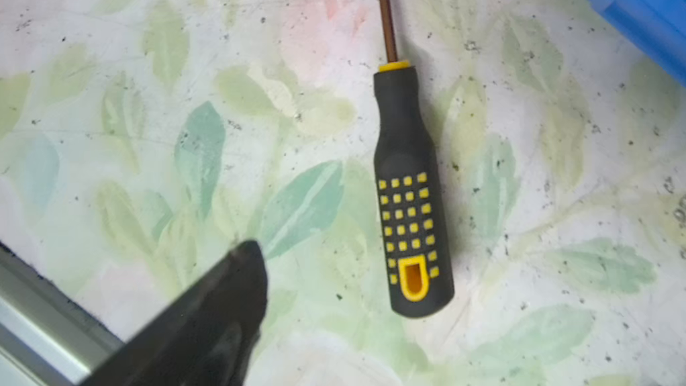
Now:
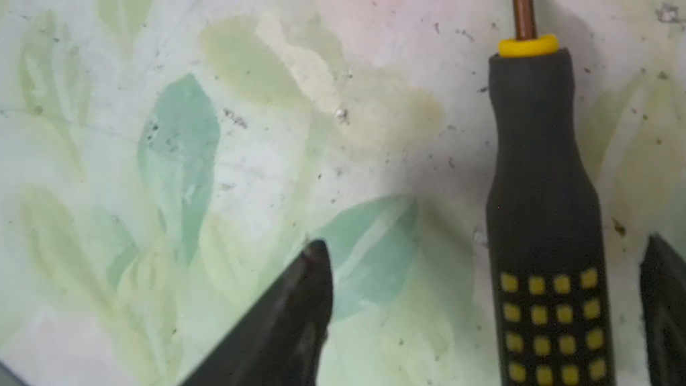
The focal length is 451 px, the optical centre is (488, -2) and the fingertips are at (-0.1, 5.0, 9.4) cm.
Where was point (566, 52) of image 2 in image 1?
[413, 68]
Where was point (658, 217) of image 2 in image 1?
[475, 157]
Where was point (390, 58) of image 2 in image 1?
[324, 82]
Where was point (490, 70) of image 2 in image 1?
[374, 81]
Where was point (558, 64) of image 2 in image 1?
[406, 72]
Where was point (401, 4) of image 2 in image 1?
[329, 51]
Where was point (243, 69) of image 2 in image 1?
[240, 95]
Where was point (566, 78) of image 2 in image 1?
[414, 82]
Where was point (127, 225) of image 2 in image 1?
[166, 199]
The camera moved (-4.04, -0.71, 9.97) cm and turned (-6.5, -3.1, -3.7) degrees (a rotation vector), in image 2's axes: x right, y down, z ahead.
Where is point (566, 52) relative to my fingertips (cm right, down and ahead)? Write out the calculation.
In image 1: (413, 68)
Lens distortion: small
Corrected for the turn = (413, 68) rotated by (6.5, 3.1, 3.7) degrees = (436, 12)
Disparity in x = 436 - 566 = -130 px
Pixels from centre = 436 - 488 = -52 px
Depth = (focal length · move right - pixels from centre · move ahead) / disparity = (451 · (-4.04) - (-52) · 9.97) / (-130) = (-1822.04 - (-518.44)) / (-130) = -1303.6 / (-130) = 10.0 cm
Right of the camera = (x - centre x) · depth / focal length = (566 - 488) · 10.0 / 451 = 1.7 cm
Down from the camera = (y - centre y) · depth / focal length = (52 - (-2)) · 10.0 / 451 = 1.2 cm
From the fingertips = (right, down, depth) - fingertips = (1.7, 1.2, 10.0) - (-0.1, 5.0, 9.4) = (1.8, -3.8, 0.6) cm
Between the fingers? no
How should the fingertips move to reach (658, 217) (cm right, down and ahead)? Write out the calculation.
In image 1: (475, 157)
Lens distortion: small
Corrected for the turn = (475, 157) rotated by (6.5, 3.1, 3.7) degrees = (491, 101)
Disparity in x = 491 - 658 = -167 px
Pixels from centre = 491 - 488 = 3 px
Depth = (focal length · move right - pixels from centre · move ahead) / disparity = (451 · (-4.04) - 3 · 9.97) / (-167) = (-1822.04 - 29.91) / (-167) = -1851.95 / (-167) = 11.1 cm
Right of the camera ≈ 4.2 cm
Down from the camera ≈ 5.0 cm
From the fingertips = (right, down, depth) - fingertips = (4.2, 5.0, 11.1) - (-0.1, 5.0, 9.4) = (4.3, 0.0, 1.7) cm
Between the fingers? maybe
